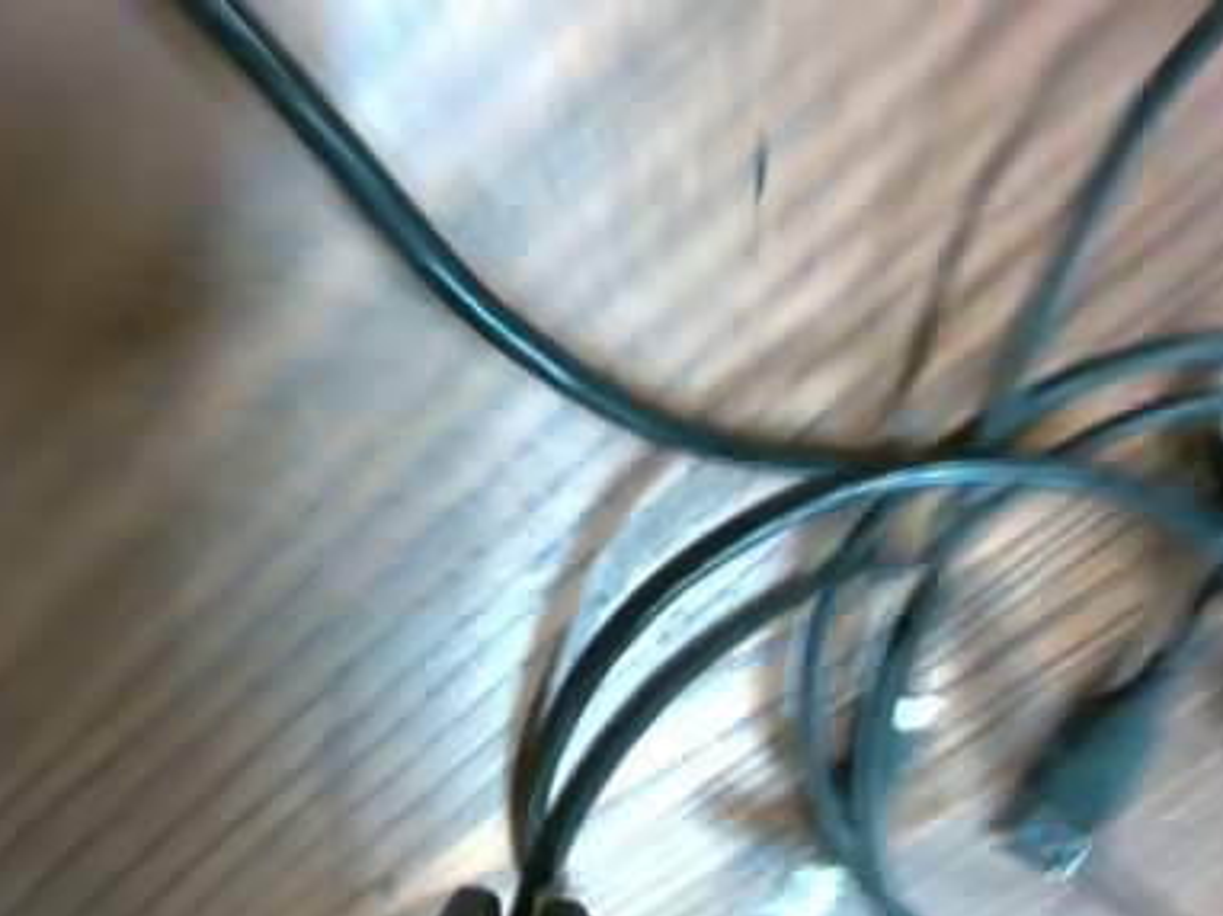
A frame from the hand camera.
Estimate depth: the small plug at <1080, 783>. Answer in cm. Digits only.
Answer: 20
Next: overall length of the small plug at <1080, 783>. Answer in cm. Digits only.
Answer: 5
